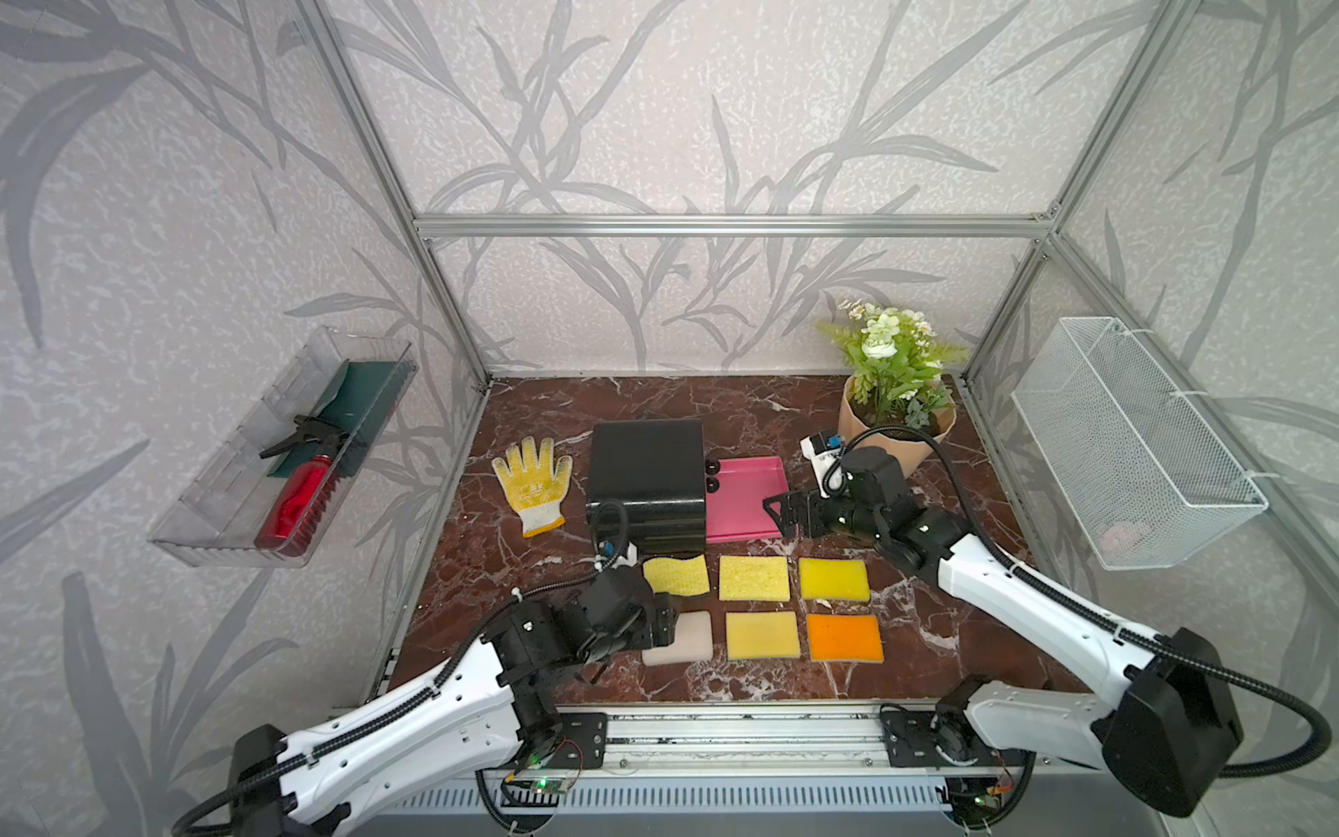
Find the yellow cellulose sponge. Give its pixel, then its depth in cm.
(740, 578), 90.1 cm
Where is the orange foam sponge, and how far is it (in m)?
(833, 637), 0.842 m
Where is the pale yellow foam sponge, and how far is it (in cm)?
(750, 635), 83.3 cm
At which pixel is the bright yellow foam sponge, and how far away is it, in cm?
(846, 580), 90.1 cm
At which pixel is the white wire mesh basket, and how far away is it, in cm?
(1148, 472), 63.7 cm
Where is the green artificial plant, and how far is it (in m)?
(886, 351), 0.852 m
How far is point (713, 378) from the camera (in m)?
1.233
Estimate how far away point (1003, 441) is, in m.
1.160
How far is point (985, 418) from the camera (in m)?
1.210
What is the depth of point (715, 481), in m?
0.925
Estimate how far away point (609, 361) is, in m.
1.250
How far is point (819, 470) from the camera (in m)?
0.725
